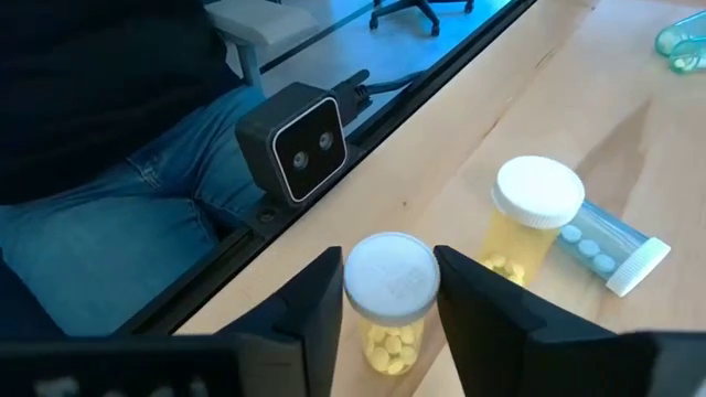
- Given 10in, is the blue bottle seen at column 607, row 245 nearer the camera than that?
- Yes
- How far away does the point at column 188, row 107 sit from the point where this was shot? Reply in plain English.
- The point at column 188, row 107 sits 16.7in from the camera.
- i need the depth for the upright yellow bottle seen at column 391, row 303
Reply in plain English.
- From where the picture was taken, the upright yellow bottle seen at column 391, row 303 is about 3.6in away.
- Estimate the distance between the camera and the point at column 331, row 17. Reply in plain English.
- The estimated depth of the point at column 331, row 17 from the camera is 95.9in.
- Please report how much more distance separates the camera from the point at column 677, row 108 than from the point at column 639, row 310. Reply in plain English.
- The additional distance from the camera to the point at column 677, row 108, beyond the point at column 639, row 310, is 3.3in.
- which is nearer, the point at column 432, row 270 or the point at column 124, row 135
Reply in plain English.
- Looking at the point at column 432, row 270 and the point at column 124, row 135, the camera sits closer to the point at column 432, row 270.
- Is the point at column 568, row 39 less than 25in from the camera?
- Yes
